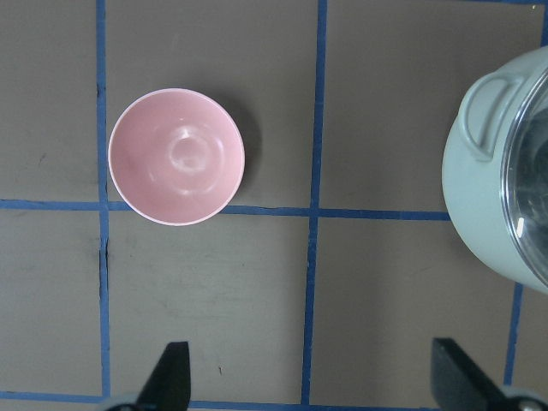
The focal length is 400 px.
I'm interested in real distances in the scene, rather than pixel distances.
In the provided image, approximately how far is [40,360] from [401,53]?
54.5 centimetres

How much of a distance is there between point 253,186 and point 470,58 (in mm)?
272

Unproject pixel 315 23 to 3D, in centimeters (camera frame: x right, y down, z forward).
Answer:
(4.0, -19.4, 42.4)

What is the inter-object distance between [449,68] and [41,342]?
1.841 ft

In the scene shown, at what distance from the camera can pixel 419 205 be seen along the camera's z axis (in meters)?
0.443

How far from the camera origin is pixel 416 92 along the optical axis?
43.0 cm

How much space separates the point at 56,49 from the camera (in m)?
0.431

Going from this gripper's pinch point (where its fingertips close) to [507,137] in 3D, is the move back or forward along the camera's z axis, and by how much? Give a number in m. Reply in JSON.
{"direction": "forward", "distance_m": 0.156}

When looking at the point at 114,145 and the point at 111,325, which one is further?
the point at 111,325

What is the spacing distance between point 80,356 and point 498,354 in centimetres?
49.3

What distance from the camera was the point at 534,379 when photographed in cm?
46.4

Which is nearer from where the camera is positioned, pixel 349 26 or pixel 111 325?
pixel 349 26

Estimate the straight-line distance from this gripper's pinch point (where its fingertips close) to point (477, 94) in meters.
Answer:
0.268

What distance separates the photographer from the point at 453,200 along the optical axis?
402 mm

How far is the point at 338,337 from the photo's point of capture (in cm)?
46.2

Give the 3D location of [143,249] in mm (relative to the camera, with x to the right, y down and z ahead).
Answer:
(-154, 51, 454)

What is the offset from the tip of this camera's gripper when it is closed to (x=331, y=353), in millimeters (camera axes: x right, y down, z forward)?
(51, 115, 304)

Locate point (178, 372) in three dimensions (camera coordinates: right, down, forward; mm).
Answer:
(-33, 55, 131)

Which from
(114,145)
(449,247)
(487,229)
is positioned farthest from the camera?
(449,247)

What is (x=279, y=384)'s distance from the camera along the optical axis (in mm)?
469

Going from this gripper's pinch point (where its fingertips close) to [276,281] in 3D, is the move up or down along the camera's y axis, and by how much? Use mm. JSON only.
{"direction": "down", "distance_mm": 29}

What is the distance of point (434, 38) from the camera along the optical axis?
0.424 m

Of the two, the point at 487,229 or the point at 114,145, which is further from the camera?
the point at 114,145

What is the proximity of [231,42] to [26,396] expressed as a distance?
18.98 inches

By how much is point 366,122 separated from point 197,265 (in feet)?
0.818

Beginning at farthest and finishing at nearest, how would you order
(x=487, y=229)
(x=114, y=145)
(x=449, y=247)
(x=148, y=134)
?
(x=449, y=247) → (x=148, y=134) → (x=114, y=145) → (x=487, y=229)

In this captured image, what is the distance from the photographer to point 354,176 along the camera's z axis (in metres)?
0.441
